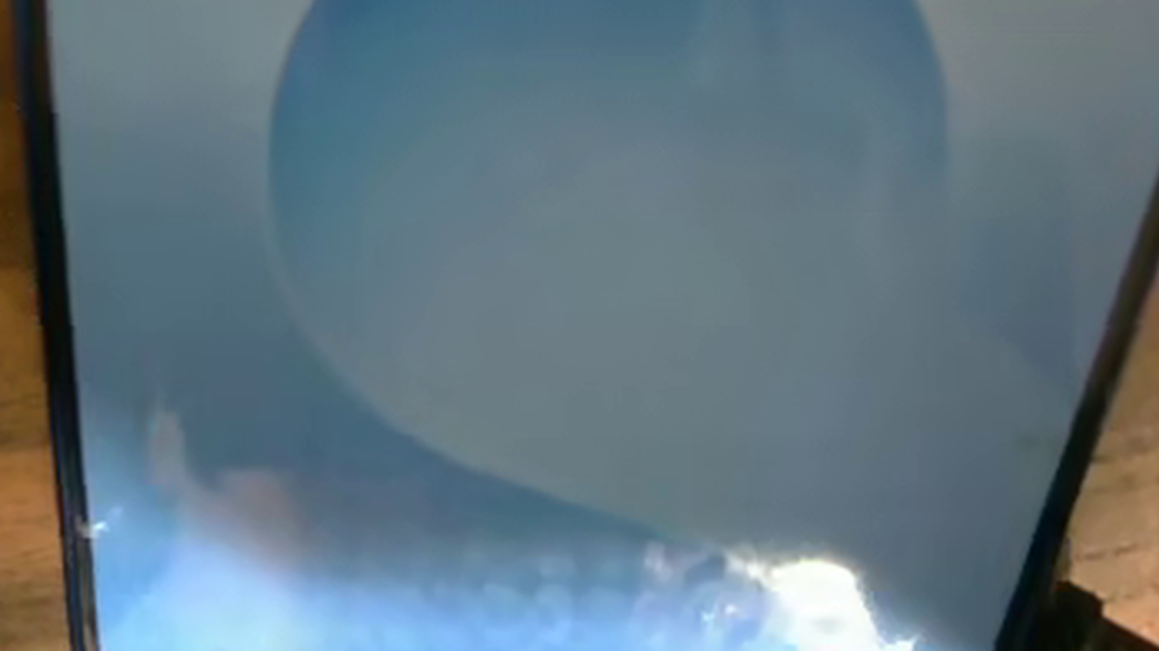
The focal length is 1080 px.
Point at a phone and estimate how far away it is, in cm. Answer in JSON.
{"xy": [632, 31], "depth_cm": 7.4}
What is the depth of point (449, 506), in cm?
8.8
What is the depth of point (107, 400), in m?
0.085
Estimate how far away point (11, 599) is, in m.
0.093
